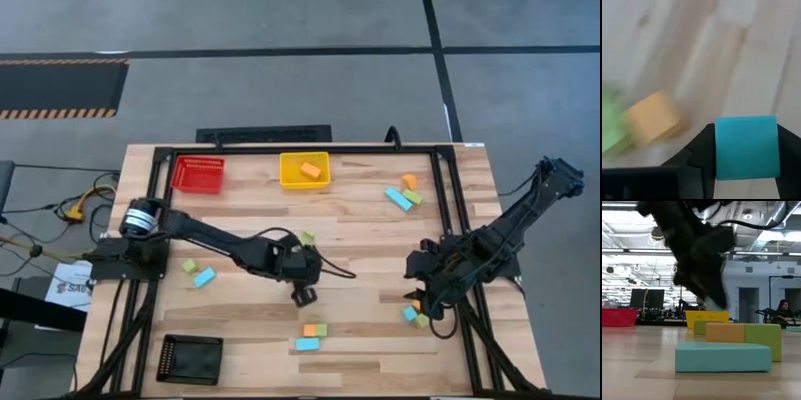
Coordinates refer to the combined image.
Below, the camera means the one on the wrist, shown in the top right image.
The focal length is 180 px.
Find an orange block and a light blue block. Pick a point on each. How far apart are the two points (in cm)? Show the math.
Orange block: pixel (651, 117), depth ≈ 12.9 cm
Light blue block: pixel (746, 146), depth ≈ 8.1 cm
Difference across the image ≈ 6.2 cm
Depth difference = 12.9 − 8.1 = 4.8 cm
Straight-line distance = √(difference across the image² + depth difference²) = √(6.2² + 4.8²) = 7.8 cm
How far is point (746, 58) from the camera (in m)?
0.170
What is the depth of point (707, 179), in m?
0.075
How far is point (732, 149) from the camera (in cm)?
8.1
